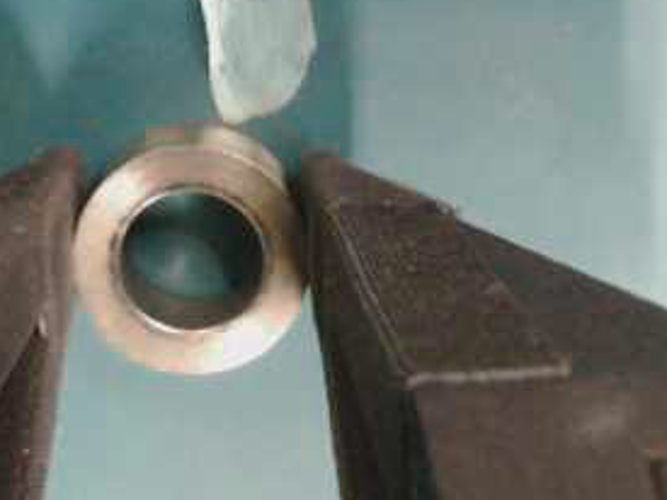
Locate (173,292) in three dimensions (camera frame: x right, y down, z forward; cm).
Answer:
(-1.8, 0.5, 17.4)

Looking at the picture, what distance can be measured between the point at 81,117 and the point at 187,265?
0.079 ft

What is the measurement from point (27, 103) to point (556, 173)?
5.6 cm

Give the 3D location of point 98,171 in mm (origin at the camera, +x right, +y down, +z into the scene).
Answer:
(-25, -8, 160)

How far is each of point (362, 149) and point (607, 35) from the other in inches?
1.09

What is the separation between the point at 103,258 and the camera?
0.546 feet

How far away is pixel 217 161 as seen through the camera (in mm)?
165

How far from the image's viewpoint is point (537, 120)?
0.530 feet

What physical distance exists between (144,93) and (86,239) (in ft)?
0.060

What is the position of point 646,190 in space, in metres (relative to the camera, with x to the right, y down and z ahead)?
(0.033, -0.006, 0.165)

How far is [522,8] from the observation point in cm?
15.8

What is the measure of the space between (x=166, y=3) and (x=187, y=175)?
2.0 cm

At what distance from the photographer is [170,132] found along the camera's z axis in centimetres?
16.1

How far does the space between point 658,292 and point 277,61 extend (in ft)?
0.157

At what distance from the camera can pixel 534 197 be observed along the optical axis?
164mm

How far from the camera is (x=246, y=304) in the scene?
0.557ft

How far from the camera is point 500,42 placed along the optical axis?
15.9cm

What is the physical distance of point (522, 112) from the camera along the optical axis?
161mm
